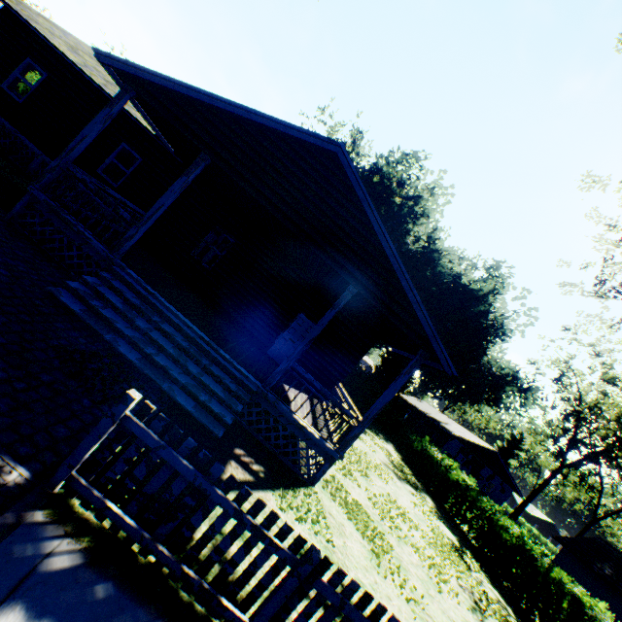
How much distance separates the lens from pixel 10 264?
6098 mm

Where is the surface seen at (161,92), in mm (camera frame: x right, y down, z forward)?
(-3719, -5440, 7754)

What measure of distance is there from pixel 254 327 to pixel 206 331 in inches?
165

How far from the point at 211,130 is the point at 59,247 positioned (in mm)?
5242

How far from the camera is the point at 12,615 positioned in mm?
2193

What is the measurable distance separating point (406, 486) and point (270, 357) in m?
11.0

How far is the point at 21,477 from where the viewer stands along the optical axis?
3.07 meters

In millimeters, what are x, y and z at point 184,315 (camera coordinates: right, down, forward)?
(-3390, 117, 8312)

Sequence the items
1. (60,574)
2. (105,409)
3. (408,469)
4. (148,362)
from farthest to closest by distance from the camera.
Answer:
(408,469)
(148,362)
(105,409)
(60,574)

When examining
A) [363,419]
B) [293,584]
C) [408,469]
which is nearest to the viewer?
[293,584]

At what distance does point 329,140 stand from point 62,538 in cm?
803

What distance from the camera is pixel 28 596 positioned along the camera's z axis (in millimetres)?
2338

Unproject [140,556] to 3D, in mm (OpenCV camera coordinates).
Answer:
(-1748, 2515, 3188)

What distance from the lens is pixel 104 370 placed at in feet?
18.1

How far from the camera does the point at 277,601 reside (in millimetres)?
3184

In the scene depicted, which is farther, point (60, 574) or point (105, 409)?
point (105, 409)

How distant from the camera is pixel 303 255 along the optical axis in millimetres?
9422

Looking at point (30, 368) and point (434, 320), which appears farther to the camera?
point (434, 320)

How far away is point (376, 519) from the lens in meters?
9.33

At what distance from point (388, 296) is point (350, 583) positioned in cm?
588

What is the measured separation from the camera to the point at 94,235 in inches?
306

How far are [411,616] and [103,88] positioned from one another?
1785 centimetres
